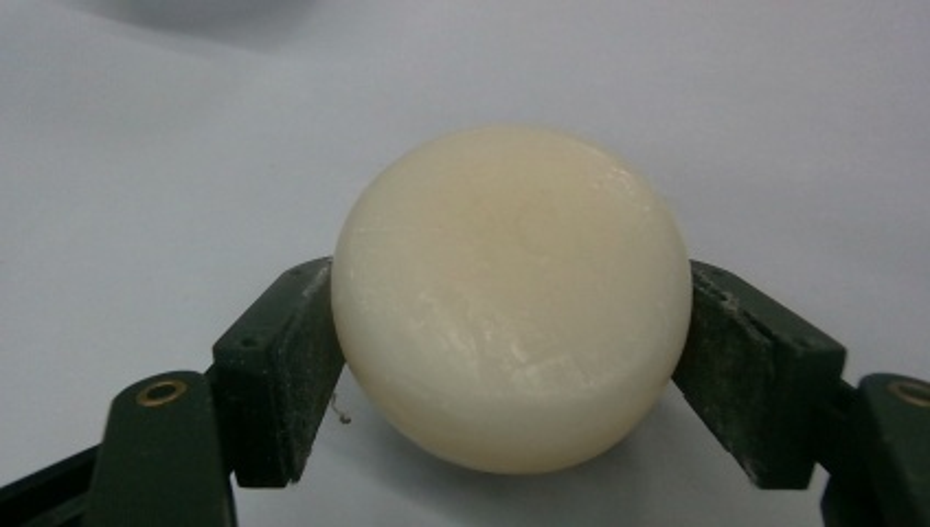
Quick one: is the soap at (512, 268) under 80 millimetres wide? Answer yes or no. yes
